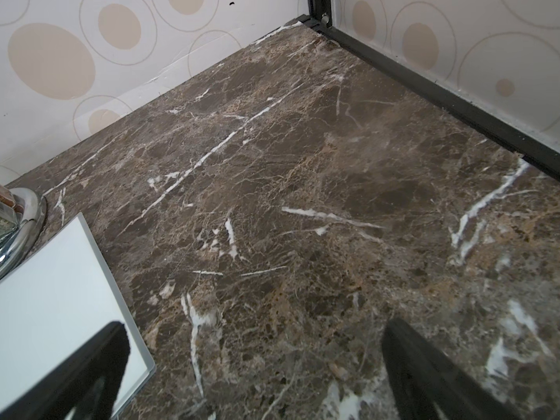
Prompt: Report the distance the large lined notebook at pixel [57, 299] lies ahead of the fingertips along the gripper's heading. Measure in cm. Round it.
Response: about 12 cm

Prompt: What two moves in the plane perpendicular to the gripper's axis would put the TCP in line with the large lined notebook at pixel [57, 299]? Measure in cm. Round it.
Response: left: 20 cm, then down: 12 cm

